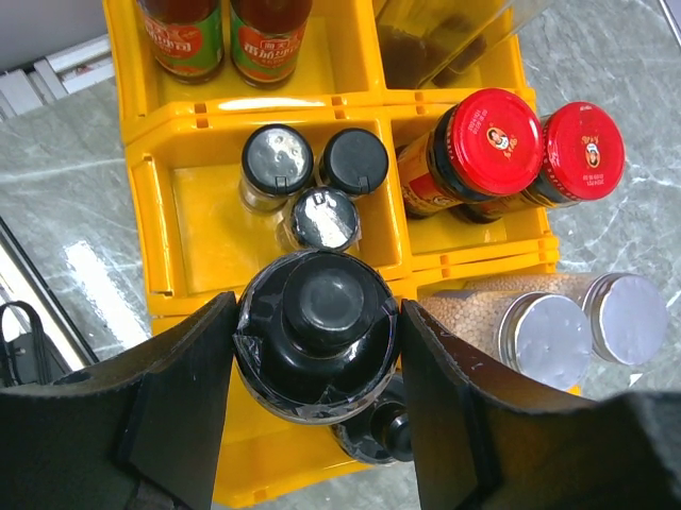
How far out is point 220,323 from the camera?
0.388ft

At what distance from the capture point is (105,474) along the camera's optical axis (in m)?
0.062

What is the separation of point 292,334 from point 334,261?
25mm

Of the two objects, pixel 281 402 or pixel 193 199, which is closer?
pixel 281 402

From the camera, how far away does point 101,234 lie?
1.015 feet

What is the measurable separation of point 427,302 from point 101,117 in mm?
289

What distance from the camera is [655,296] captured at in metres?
0.260

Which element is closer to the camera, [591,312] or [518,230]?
[591,312]

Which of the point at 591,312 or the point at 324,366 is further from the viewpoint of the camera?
the point at 591,312

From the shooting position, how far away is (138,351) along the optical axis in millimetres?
93

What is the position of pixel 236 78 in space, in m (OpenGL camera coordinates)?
(-0.084, 0.147, -0.338)

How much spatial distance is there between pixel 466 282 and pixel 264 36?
0.242 meters

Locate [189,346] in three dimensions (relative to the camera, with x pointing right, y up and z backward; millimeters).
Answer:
(-34, -20, -95)

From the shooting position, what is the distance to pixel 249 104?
0.264 m

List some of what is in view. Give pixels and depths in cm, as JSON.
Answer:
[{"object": "yellow bins", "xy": [363, 106], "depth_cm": 28.4}, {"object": "red-lidded jars", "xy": [492, 141], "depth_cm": 24.8}]

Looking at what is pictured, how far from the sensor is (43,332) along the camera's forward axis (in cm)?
29.3

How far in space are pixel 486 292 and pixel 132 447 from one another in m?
0.258

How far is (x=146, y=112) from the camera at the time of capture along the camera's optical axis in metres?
0.281
